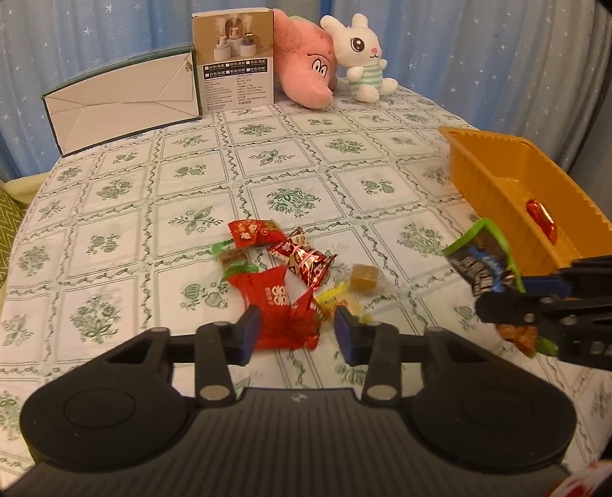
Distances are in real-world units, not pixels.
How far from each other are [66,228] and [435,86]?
101.0cm

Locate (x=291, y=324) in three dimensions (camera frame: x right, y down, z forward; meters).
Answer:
(-0.005, 0.053, 0.179)

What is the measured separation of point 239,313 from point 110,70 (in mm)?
425

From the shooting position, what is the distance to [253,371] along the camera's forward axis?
0.573 feet

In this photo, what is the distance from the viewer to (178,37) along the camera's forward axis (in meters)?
0.587

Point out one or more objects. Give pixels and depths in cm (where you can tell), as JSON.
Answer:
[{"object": "white rabbit plush", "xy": [362, 57], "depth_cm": 44.4}, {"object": "upright printed box", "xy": [235, 61], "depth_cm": 40.6}, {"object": "red snack packet", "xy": [283, 310], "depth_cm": 18.3}, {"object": "pink plush", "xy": [306, 80], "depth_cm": 44.0}, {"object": "clear-wrapped brown cube", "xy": [365, 277]}, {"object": "long white carton", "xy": [122, 103], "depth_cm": 36.1}]

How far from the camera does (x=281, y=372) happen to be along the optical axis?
17.6 cm

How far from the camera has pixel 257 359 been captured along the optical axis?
181 millimetres

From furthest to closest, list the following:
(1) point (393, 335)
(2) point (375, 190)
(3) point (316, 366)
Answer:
(2) point (375, 190) > (3) point (316, 366) > (1) point (393, 335)

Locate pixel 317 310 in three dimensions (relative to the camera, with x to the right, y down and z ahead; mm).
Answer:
(12, 45, 183)

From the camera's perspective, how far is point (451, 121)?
0.484 metres

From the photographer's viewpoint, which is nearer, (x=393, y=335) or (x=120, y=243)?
(x=393, y=335)

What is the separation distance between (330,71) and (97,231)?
0.485m

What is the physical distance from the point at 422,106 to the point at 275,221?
0.481 meters

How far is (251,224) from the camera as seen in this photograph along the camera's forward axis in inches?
9.55

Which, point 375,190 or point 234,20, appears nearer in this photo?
point 375,190

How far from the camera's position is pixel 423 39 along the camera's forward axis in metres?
0.640

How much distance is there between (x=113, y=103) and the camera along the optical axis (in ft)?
1.160
